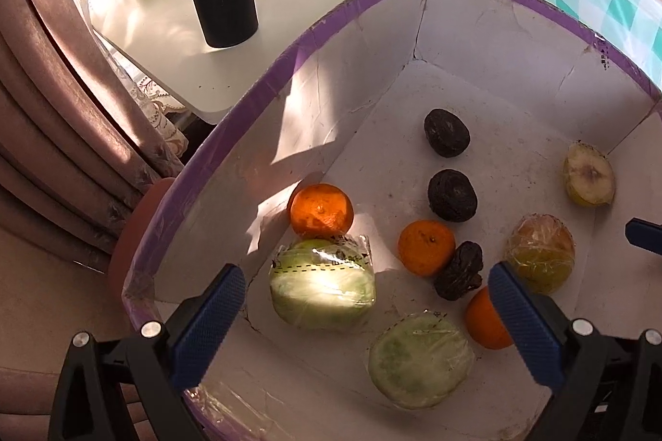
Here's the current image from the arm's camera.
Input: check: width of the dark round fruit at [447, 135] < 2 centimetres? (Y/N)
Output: N.
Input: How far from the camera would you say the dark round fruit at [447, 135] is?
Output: Looks like 227 millimetres.
